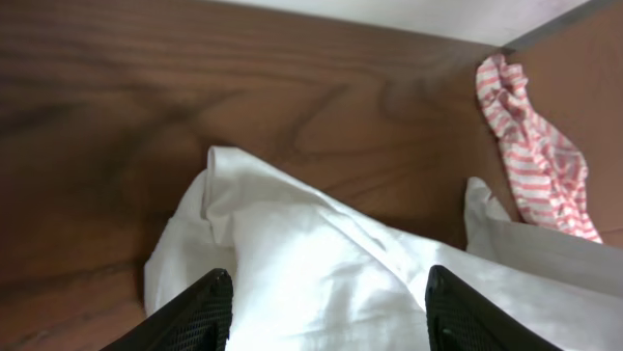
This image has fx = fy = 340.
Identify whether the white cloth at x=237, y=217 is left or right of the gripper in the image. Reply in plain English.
With the gripper as reference, the white cloth at x=237, y=217 sits to the left.
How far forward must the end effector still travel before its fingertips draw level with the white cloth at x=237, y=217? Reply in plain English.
The forward offset of the white cloth at x=237, y=217 from the gripper's fingertips along the tool axis is 2.2 in.
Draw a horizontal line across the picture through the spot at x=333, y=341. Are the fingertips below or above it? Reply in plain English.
In the picture, the fingertips are above the spot at x=333, y=341.
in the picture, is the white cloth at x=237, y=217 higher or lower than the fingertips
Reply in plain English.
In the picture, the white cloth at x=237, y=217 appears higher than the fingertips.
